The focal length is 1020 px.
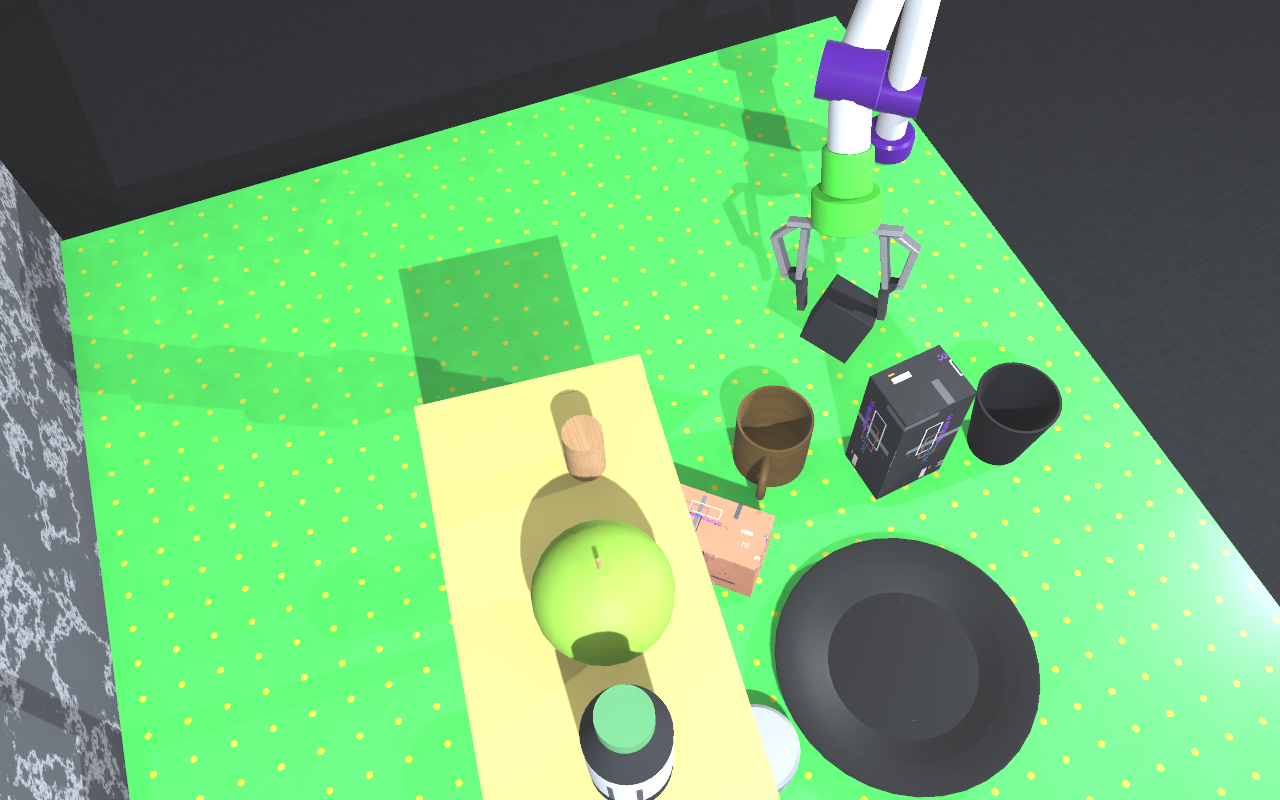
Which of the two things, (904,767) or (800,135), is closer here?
(904,767)

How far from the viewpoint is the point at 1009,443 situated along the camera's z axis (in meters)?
1.117

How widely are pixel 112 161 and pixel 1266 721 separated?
2.423 meters

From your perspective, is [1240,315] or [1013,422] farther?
[1240,315]

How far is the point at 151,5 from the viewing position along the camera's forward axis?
2.625 metres

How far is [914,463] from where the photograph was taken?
112.0cm

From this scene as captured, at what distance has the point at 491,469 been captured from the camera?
0.680 meters

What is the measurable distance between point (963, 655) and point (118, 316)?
1.107m

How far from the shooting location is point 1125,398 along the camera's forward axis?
6.425 feet

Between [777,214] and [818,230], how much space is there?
1.174 ft

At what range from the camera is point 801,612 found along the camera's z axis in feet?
3.543

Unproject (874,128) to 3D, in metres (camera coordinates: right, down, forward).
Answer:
(0.324, -0.375, 1.413)

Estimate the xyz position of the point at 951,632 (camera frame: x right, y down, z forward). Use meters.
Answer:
(0.328, 0.245, 1.076)

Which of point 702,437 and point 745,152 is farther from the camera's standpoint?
point 745,152

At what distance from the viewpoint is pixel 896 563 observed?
1.108 metres

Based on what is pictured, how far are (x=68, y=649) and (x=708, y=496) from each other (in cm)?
64.9

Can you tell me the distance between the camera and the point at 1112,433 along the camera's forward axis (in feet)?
3.931
